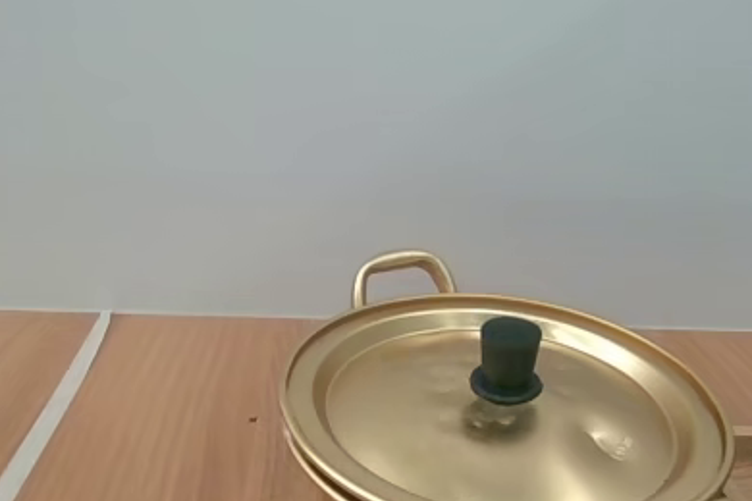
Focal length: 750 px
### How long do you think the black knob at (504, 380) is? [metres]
0.032 m

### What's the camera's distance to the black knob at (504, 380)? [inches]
10.9 in

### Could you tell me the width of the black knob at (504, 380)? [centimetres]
2.0 cm

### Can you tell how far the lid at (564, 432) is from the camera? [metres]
0.268 m

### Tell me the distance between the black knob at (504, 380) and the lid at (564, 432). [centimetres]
2.9 cm

